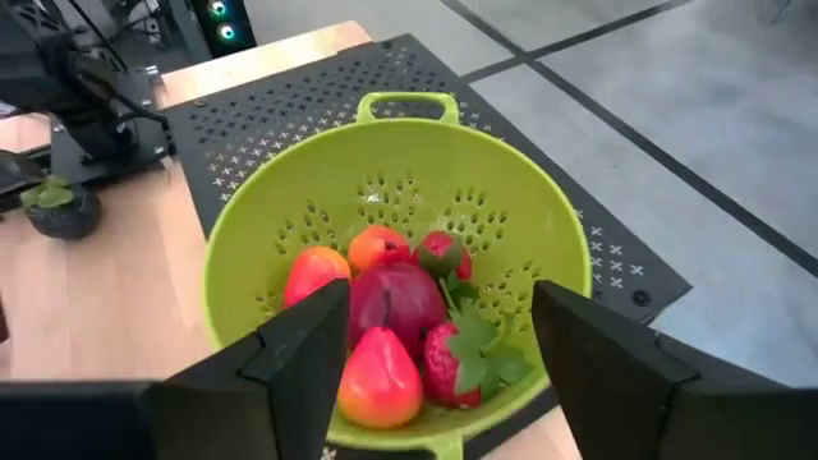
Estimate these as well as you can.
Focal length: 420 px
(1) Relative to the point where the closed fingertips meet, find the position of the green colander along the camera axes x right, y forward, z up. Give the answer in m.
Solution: [-0.005, 0.119, 0.048]
